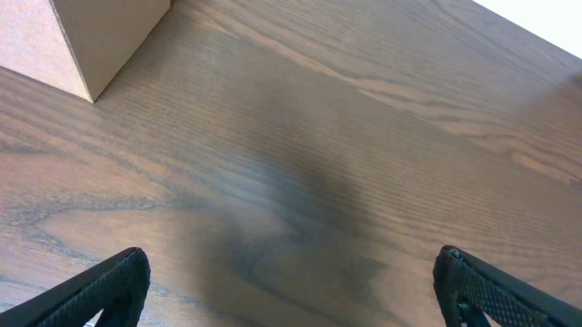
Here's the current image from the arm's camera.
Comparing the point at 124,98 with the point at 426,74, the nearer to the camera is the point at 124,98.
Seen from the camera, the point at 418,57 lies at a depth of 0.402 m.
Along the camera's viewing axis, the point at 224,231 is 0.222 m out.
